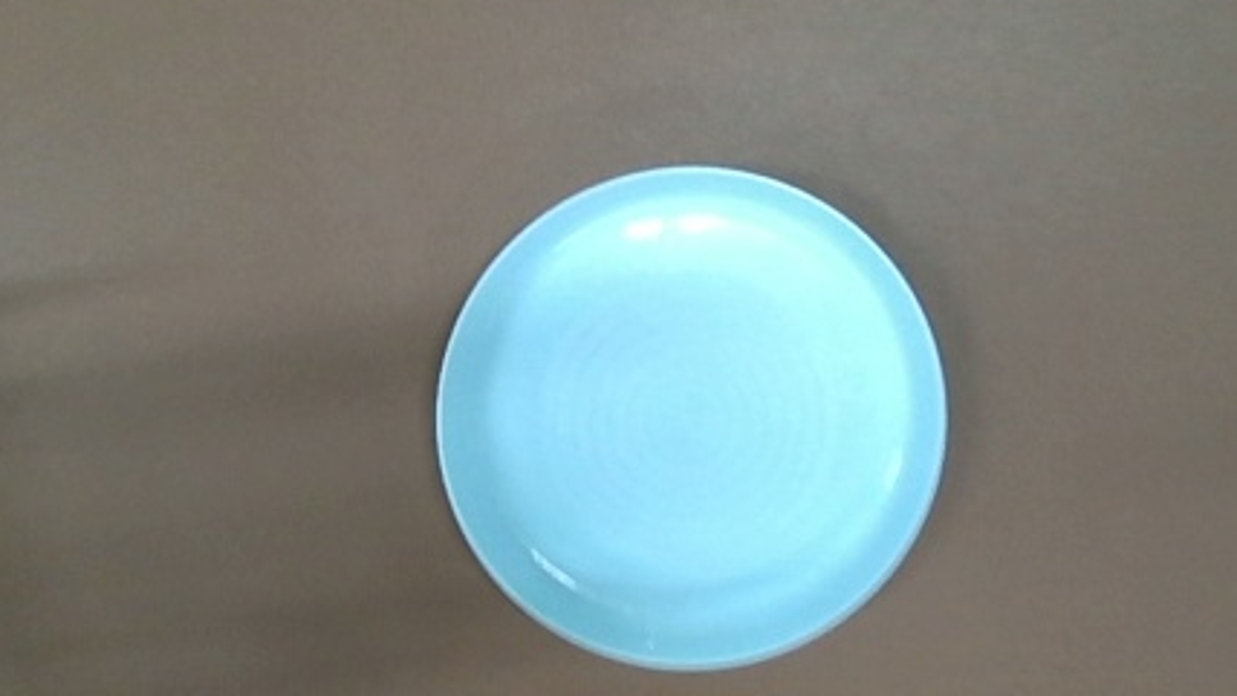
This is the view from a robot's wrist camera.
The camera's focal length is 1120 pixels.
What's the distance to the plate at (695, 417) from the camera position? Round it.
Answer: 42cm
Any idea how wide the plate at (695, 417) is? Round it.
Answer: 19cm
